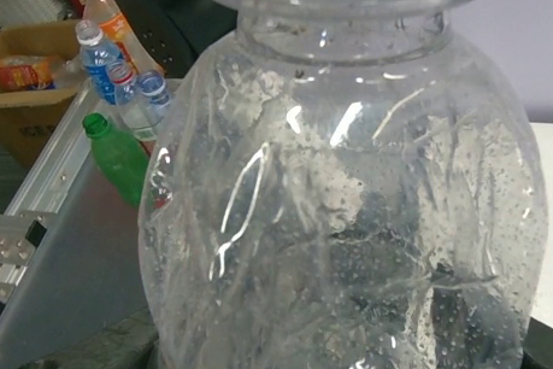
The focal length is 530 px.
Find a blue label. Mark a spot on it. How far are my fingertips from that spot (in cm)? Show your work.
Where the fingertips would meet: pixel (334, 272), depth ≈ 14.9 cm
Blue label: pixel (99, 70), depth ≈ 70.8 cm
Ahead = object depth - fingertip depth = 70.8 - 14.9 = 55.9 cm
Right of the fingertips ≈ -33.2 cm
Down from the fingertips ≈ -20.5 cm
Total distance = sqrt(ahead^2 + right^2 + down^2) = sqrt(55.9^2 + (-33.2)^2 + (-20.5)^2) = 68.2 cm
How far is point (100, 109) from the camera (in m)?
0.800
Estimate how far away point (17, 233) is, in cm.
74.1
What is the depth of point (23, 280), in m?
0.722
